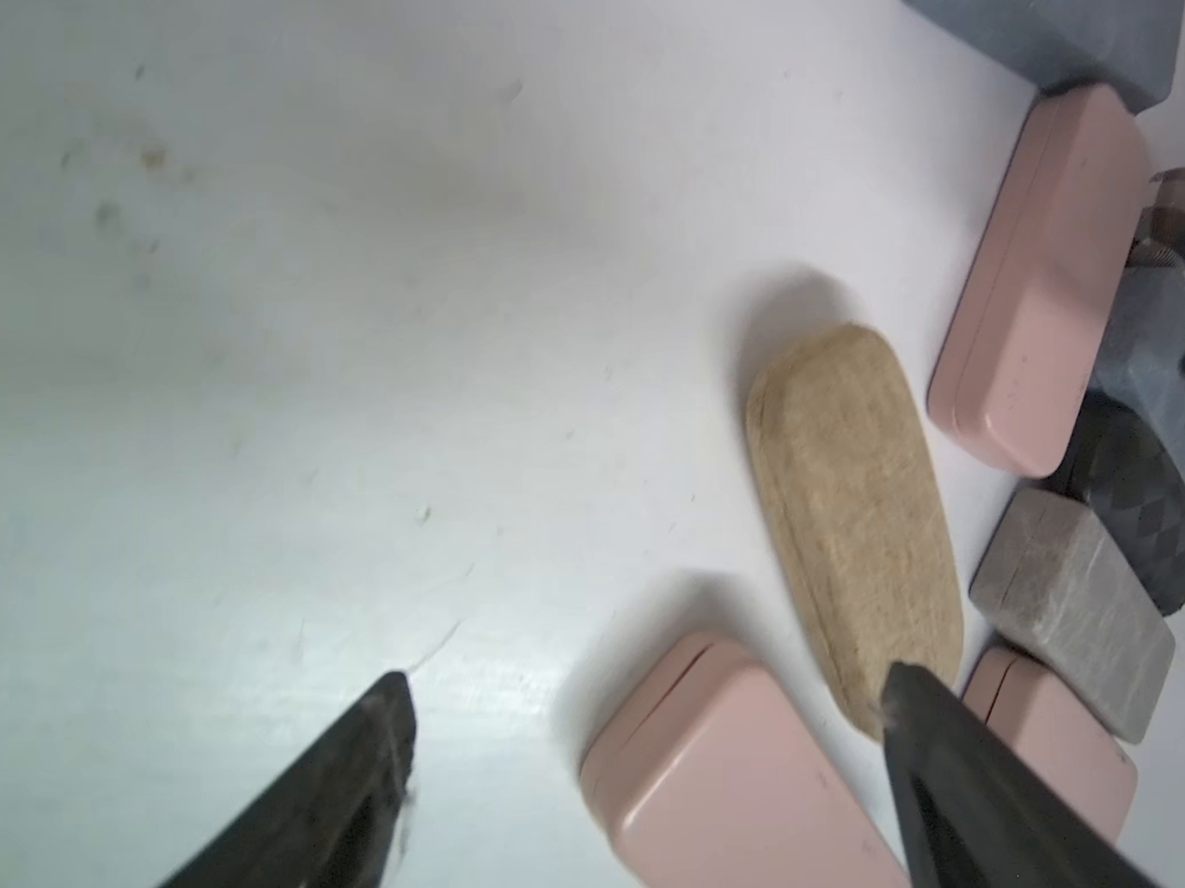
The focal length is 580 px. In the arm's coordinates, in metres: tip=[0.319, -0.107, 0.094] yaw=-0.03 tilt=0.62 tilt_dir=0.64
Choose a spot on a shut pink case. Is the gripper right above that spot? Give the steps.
Shut pink case: pixel (737, 771)
Spot straight below the gripper: (516, 521)
Gap right in the image: about 0.061 m
Gap up in the image: about -0.080 m
Image right, in the arm's axes = (cos(yaw), sin(yaw)) = (cos(-0.03), sin(-0.03)) = (1.000, -0.030)
Image up, in the arm's axes = (-sin(yaw), cos(yaw)) = (0.030, 1.000)
Move = gap right * image right + gap up * image up = 0.061 * (1.000, -0.030) + (-0.080) * (0.030, 1.000) = (0.059, -0.082) m
Target = tip + move = (0.319, -0.107) + (0.059, -0.082) = (0.378, -0.189) m
Length of the move = sqrt(0.059^2 + (-0.082)^2) = 0.101 m
Lined up (within 0.02 m)? 0.101 >= 0.02, so no
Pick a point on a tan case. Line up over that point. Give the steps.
Tan case: pixel (852, 523)
Spot straight below the gripper: (516, 521)
Gap right in the image: about 0.109 m
Gap up in the image: about -0.011 m
Image right, in the arm's axes = (cos(yaw), sin(yaw)) = (cos(-0.03), sin(-0.03)) = (1.000, -0.030)
Image up, in the arm's axes = (-sin(yaw), cos(yaw)) = (0.030, 1.000)
Move = gap right * image right + gap up * image up = 0.109 * (1.000, -0.030) + (-0.011) * (0.030, 1.000) = (0.109, -0.014) m
Target = tip + move = (0.319, -0.107) + (0.109, -0.014) = (0.428, -0.121) m
Length of the move = sqrt(0.109^2 + (-0.014)^2) = 0.110 m
Lined up before moving (within 0.02 m)? 0.110 >= 0.02, so no
